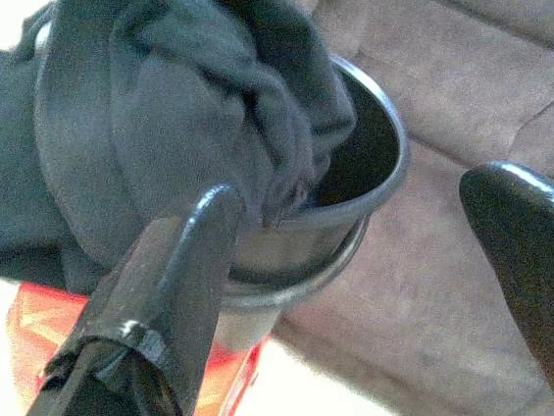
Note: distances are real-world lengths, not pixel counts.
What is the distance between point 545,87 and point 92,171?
37.38 inches

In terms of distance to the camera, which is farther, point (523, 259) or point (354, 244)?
point (354, 244)

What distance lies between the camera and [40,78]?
14.5cm

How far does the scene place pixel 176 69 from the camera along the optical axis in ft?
0.53

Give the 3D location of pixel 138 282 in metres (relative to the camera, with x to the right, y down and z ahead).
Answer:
(-0.021, 0.011, 0.063)

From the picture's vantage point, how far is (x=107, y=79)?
157mm

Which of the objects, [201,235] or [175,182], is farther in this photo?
[175,182]

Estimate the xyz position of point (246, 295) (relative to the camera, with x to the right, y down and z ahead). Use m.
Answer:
(-0.019, 0.057, 0.258)

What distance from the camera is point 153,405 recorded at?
0.06 metres

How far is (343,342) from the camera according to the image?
0.71 metres

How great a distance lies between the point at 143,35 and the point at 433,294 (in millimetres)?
610

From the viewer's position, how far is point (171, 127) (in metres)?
0.15

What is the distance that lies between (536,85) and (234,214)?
94.5 centimetres

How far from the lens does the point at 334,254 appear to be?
28.5 cm

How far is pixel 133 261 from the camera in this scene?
0.07m

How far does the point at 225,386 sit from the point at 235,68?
33.4cm

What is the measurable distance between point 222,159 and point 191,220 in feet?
0.31

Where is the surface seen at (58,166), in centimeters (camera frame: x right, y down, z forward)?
(-7.5, -1.4, 13.9)

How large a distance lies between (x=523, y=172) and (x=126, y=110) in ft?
0.43

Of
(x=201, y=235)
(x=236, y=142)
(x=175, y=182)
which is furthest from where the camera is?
(x=236, y=142)

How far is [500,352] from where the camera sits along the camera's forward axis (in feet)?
1.99

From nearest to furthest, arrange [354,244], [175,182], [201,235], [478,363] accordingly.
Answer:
[201,235], [175,182], [354,244], [478,363]

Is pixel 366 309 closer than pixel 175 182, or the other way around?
pixel 175 182
